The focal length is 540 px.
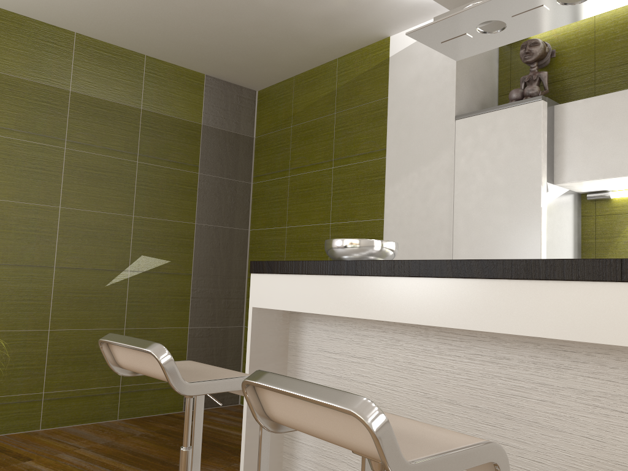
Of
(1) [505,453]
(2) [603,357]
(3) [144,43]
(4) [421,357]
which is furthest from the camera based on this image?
(3) [144,43]

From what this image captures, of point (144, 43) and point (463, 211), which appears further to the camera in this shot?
point (144, 43)

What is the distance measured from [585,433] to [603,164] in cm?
170

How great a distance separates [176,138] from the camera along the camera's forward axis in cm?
435

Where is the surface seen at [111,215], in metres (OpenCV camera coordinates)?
(-1.48, -0.15, 3.98)

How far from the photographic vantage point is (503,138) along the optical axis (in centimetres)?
299

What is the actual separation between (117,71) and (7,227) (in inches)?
54.4

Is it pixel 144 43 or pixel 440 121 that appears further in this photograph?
pixel 144 43

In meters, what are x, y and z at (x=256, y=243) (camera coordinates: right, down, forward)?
(-0.49, 0.07, 4.67)

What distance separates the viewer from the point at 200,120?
4.49m

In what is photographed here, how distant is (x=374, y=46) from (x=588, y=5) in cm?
217

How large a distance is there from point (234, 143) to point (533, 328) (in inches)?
146

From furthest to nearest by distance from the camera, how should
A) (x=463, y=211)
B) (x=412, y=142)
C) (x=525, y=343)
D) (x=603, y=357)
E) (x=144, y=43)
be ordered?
(x=144, y=43) > (x=412, y=142) > (x=463, y=211) > (x=525, y=343) > (x=603, y=357)

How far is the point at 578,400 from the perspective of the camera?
1467 mm

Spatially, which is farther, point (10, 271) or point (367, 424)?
point (10, 271)

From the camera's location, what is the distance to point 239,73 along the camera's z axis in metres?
4.48

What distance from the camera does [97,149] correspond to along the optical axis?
12.9 ft

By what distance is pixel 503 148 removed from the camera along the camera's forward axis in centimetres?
298

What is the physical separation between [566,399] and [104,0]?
336 cm

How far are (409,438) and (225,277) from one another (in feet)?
11.8

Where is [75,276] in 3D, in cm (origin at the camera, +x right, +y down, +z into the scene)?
(-166, 28, 380)

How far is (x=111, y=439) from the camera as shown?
3487mm

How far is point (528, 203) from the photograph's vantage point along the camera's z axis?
9.33ft
